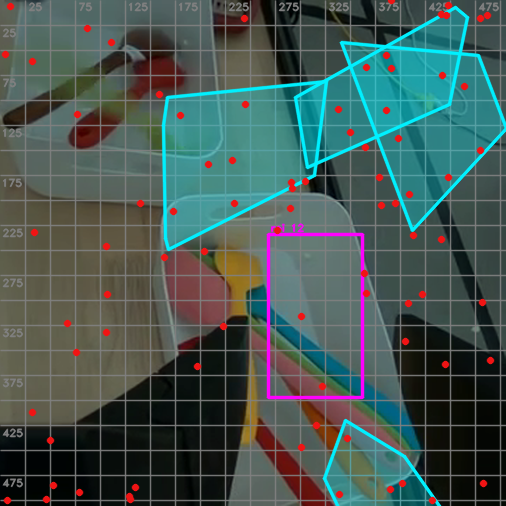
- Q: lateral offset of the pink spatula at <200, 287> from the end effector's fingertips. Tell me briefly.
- Around 63 millimeters to the left.
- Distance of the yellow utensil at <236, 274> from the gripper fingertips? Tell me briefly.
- Something like 217 millimeters.
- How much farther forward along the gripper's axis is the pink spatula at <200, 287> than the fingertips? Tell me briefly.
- Close to 192 millimeters.
